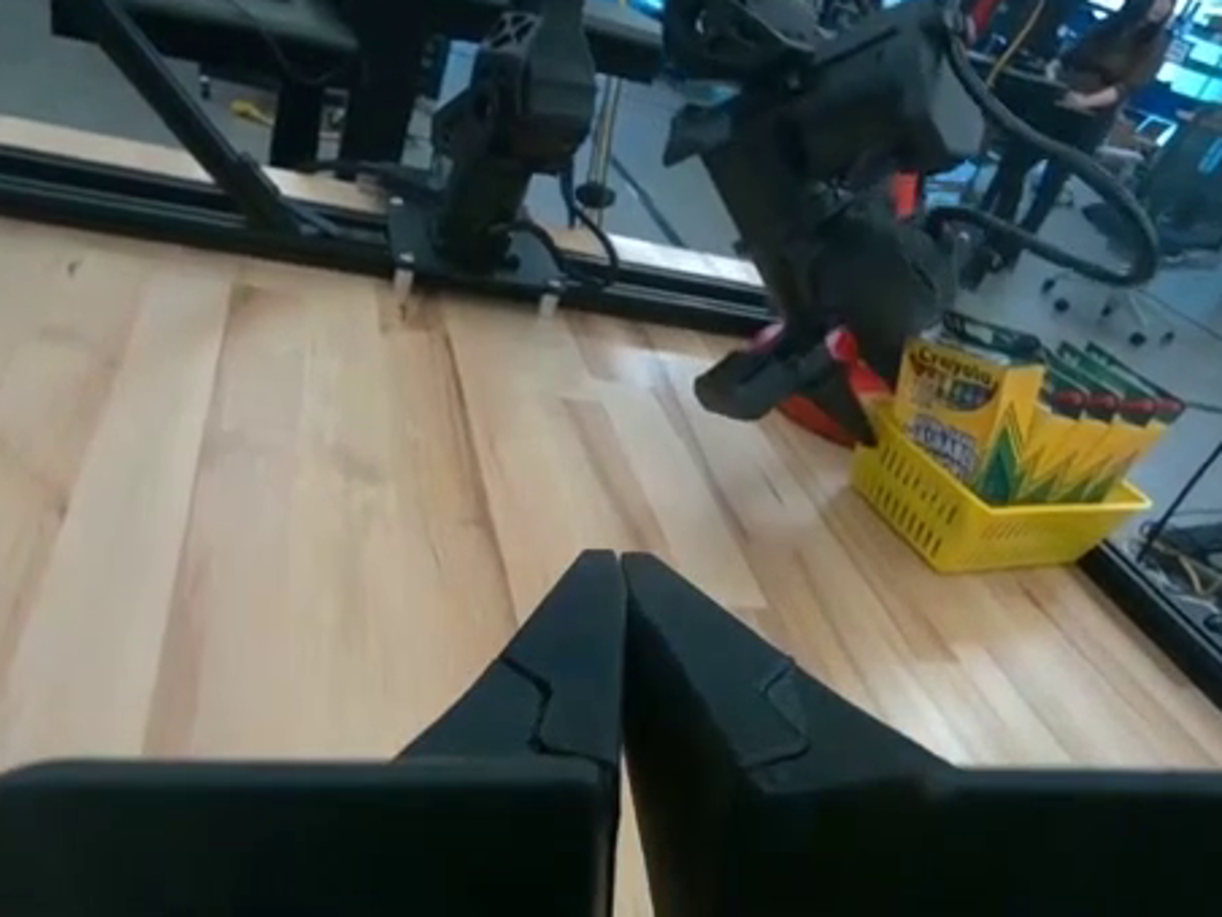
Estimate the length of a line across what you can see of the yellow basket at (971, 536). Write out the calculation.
True span: about 15.1 cm
Edges: (854, 471), (1094, 545)
Apparent span = sqrt((1094 - 854)^2 + (545 - 471)^2) = 251 px
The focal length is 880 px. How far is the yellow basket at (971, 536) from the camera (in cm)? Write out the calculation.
Depth = focal length * true span / apparent span = 880 * 15.1 / 251 = 52.9 cm
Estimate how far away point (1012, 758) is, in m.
0.392
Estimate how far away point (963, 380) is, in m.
0.476
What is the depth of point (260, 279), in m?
0.570
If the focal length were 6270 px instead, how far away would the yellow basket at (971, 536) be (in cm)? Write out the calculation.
Depth = focal length * true span / apparent span = 6270 * 15.1 / 251 = 377.2 cm
